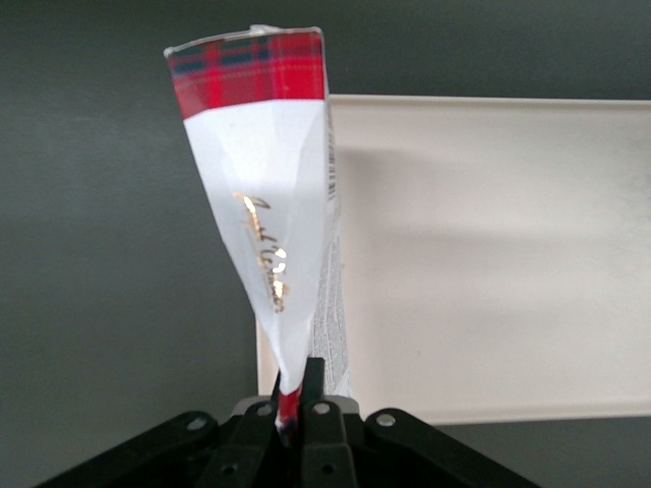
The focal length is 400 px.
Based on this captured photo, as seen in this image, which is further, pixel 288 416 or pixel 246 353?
pixel 246 353

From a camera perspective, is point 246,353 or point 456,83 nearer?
point 456,83

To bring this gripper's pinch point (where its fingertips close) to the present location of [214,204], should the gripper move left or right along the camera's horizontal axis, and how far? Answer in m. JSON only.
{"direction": "left", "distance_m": 0.025}

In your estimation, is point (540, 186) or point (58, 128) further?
point (540, 186)

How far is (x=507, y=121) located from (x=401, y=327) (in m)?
0.188

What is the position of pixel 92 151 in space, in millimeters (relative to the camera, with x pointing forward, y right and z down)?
(296, -179, -74)

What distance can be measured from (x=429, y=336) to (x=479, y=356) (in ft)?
0.164

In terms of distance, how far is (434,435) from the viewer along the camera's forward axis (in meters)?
0.102

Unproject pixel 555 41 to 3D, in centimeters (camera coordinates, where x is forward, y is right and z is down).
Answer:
(30.6, 17.7, -16.2)

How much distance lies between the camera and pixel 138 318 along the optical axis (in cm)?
32.1

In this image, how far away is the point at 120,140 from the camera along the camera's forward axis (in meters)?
0.296

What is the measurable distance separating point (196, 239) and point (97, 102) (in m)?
0.124

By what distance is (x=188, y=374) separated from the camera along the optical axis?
1.090ft

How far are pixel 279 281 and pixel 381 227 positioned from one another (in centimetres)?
20.2

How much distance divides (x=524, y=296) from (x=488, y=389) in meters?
0.090

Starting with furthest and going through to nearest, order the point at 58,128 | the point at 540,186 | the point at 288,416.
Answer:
the point at 540,186 → the point at 58,128 → the point at 288,416

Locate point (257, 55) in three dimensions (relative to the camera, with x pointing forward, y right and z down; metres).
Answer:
(0.119, -0.021, -0.059)

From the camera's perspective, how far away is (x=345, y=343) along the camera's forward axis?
32.4 cm

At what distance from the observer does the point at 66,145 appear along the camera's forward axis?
29.4cm

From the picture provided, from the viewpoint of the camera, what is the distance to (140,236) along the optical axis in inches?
12.18

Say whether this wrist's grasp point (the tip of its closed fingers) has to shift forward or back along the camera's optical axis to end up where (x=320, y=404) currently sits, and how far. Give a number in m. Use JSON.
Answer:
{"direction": "back", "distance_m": 0.044}

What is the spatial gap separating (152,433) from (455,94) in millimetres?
302

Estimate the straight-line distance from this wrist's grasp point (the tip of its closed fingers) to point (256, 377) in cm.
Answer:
18.9

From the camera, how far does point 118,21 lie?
28.3 centimetres

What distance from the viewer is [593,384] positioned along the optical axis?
1.168ft

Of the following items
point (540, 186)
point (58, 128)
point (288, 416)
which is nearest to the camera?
point (288, 416)

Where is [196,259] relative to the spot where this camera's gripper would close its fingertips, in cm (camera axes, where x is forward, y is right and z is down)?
(15.2, -9.3, -4.4)
